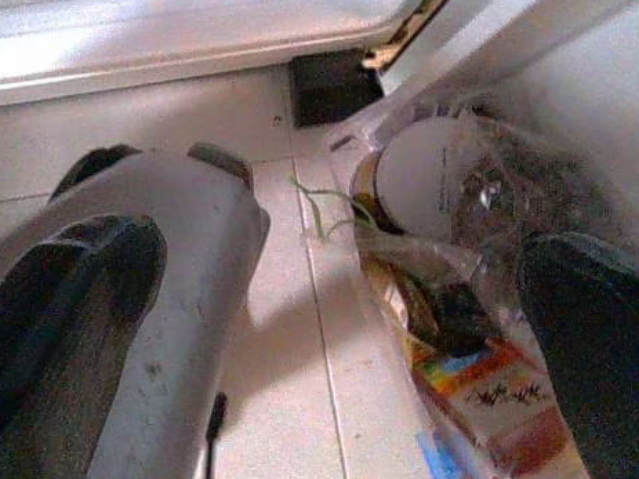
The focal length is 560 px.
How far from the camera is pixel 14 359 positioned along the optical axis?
0.203ft

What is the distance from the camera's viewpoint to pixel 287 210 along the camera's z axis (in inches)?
21.11

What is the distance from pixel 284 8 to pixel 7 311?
1.437 ft

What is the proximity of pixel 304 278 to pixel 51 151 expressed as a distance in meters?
0.265

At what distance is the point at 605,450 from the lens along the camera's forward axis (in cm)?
8.3

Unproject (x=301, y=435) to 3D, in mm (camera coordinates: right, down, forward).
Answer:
(-18, 191, 559)

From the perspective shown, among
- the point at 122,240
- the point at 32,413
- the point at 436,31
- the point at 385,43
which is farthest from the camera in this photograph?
the point at 385,43

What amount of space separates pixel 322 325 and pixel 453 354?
282 mm

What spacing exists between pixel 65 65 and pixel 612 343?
0.483 meters

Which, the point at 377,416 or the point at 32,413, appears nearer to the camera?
the point at 32,413

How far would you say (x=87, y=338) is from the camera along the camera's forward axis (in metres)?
0.075

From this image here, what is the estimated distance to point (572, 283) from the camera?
3.46 inches

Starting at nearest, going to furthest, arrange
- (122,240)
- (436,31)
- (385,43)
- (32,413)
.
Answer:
(32,413)
(122,240)
(436,31)
(385,43)

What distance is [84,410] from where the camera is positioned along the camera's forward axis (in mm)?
77

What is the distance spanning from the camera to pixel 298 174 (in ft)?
1.719

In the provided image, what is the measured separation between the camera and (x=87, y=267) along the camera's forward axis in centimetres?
7.5

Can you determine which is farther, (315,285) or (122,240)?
(315,285)

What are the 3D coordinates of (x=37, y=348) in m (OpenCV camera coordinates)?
(-0.033, 0.013, 0.064)

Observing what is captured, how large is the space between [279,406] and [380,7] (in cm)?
38.0

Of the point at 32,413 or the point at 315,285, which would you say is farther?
the point at 315,285

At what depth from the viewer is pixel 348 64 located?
488 millimetres

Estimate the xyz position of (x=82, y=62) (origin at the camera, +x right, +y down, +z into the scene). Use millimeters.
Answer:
(-202, -150, 456)

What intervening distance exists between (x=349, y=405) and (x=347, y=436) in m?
0.031
